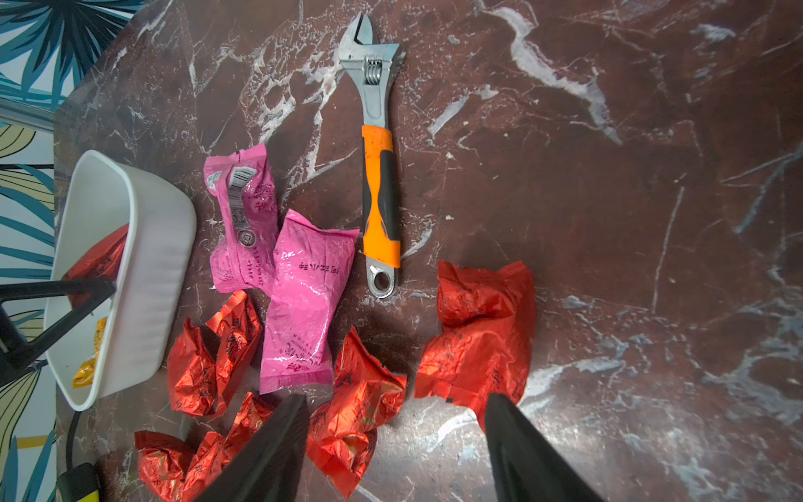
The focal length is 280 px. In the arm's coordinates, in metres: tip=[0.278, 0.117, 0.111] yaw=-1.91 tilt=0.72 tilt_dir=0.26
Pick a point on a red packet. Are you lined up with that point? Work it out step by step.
Red packet: pixel (475, 361)
Spot straight below the gripper: (450, 359)
Gap right in the image ≈ 0.013 m
Gap up in the image ≈ -0.001 m
Image right, in the arm's axes = (cos(yaw), sin(yaw)) = (cos(-1.91), sin(-1.91)) = (-0.333, -0.943)
Image up, in the arm's axes = (-sin(yaw), cos(yaw)) = (0.943, -0.333)
Move = gap right × image right + gap up × image up = 0.013 × (-0.333, -0.943) + (-0.001) × (0.943, -0.333) = (-0.005, -0.012) m
Target = tip + move = (0.278, 0.117) + (-0.005, -0.012) = (0.273, 0.105) m
Distance to move = √((-0.005)² + (-0.012)²) = 0.013 m
Lined up (within 0.02 m)? 0.013 < 0.02, so yes
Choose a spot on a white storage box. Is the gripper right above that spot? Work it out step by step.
White storage box: pixel (115, 194)
Spot straight below the gripper: (450, 359)
Gap right in the image ≈ -0.422 m
Gap up in the image ≈ 0.137 m
Image right, in the arm's axes = (cos(yaw), sin(yaw)) = (cos(-1.91), sin(-1.91)) = (-0.333, -0.943)
Image up, in the arm's axes = (-sin(yaw), cos(yaw)) = (0.943, -0.333)
Move = gap right × image right + gap up × image up = -0.422 × (-0.333, -0.943) + 0.137 × (0.943, -0.333) = (0.270, 0.352) m
Target = tip + move = (0.278, 0.117) + (0.270, 0.352) = (0.548, 0.469) m
Distance to move = √(0.270² + 0.352²) = 0.444 m
Lined up (within 0.02 m)? 0.444 ≥ 0.02, so no
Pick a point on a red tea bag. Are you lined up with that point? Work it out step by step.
Red tea bag: pixel (190, 363)
Spot straight below the gripper: (450, 359)
Gap right in the image ≈ -0.255 m
Gap up in the image ≈ -0.035 m
Image right, in the arm's axes = (cos(yaw), sin(yaw)) = (cos(-1.91), sin(-1.91)) = (-0.333, -0.943)
Image up, in the arm's axes = (-sin(yaw), cos(yaw)) = (0.943, -0.333)
Move = gap right × image right + gap up × image up = -0.255 × (-0.333, -0.943) + (-0.035) × (0.943, -0.333) = (0.052, 0.252) m
Target = tip + move = (0.278, 0.117) + (0.052, 0.252) = (0.330, 0.369) m
Distance to move = √(0.052² + 0.252²) = 0.257 m
Lined up (within 0.02 m)? 0.257 ≥ 0.02, so no
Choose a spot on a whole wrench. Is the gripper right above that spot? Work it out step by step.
Whole wrench: pixel (372, 61)
Spot straight below the gripper: (450, 359)
Gap right in the image ≈ -0.059 m
Gap up in the image ≈ 0.192 m
Image right, in the arm's axes = (cos(yaw), sin(yaw)) = (cos(-1.91), sin(-1.91)) = (-0.333, -0.943)
Image up, in the arm's axes = (-sin(yaw), cos(yaw)) = (0.943, -0.333)
Move = gap right × image right + gap up × image up = -0.059 × (-0.333, -0.943) + 0.192 × (0.943, -0.333) = (0.201, -0.008) m
Target = tip + move = (0.278, 0.117) + (0.201, -0.008) = (0.479, 0.109) m
Distance to move = √(0.201² + (-0.008)²) = 0.201 m
Lined up (within 0.02 m)? 0.201 ≥ 0.02, so no
